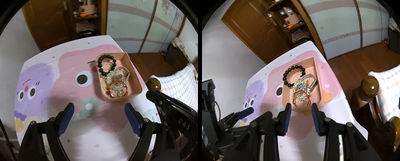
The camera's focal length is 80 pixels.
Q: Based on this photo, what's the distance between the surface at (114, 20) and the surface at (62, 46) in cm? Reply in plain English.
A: 75.2 cm
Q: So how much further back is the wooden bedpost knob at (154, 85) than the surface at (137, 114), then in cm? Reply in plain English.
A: Roughly 29.5 cm.
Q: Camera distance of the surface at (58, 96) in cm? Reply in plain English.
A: I'd estimate 24.7 cm.
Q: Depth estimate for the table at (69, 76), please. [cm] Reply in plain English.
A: 28.6 cm.
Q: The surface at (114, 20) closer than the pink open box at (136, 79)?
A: no
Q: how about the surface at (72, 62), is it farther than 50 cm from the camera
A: no
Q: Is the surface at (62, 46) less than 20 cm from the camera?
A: no
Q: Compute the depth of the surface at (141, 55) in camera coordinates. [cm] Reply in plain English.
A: 132.6 cm.
